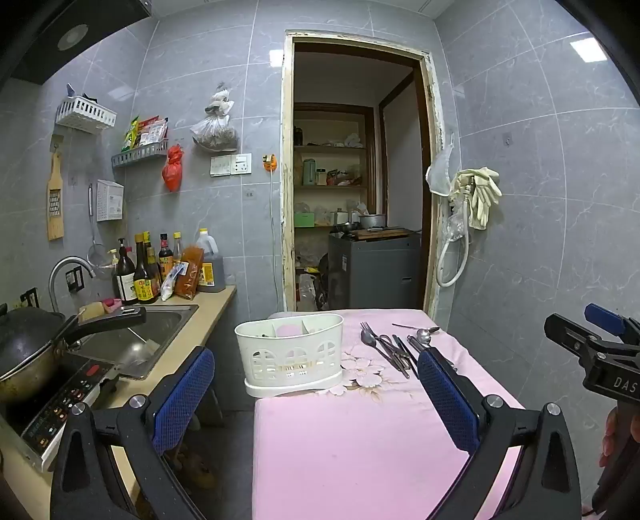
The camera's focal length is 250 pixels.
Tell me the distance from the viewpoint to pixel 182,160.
83.6 centimetres
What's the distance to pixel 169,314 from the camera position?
72.7 centimetres
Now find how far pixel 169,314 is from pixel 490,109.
149.4 centimetres
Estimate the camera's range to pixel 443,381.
7.9 centimetres
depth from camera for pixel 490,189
73.1 centimetres
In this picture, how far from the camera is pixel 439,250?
108.4 centimetres
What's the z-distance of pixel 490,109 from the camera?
65.3 centimetres
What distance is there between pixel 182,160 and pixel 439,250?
124.0 centimetres
